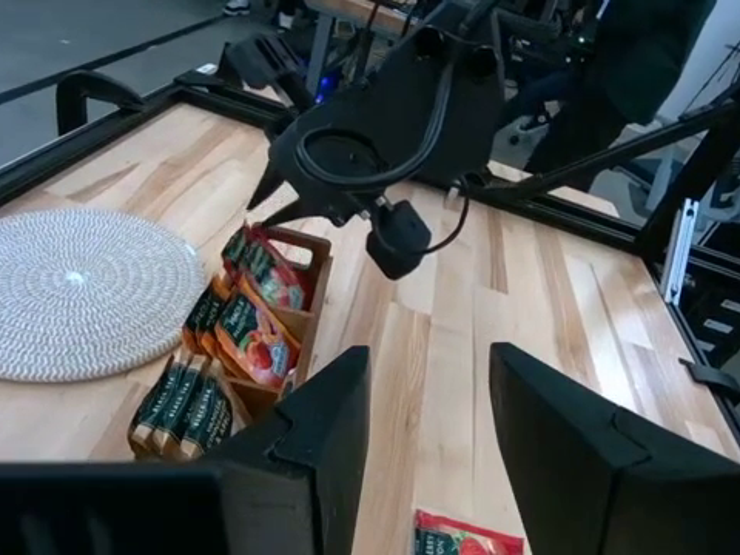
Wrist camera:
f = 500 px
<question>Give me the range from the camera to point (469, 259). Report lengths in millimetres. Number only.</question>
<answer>602</answer>
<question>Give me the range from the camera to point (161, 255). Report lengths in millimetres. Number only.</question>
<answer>446</answer>
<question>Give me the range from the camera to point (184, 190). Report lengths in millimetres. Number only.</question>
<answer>552</answer>
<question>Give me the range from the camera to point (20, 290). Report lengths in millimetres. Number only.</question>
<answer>375</answer>
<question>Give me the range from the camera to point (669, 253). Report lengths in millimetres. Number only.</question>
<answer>693</answer>
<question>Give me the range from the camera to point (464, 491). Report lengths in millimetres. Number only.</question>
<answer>350</answer>
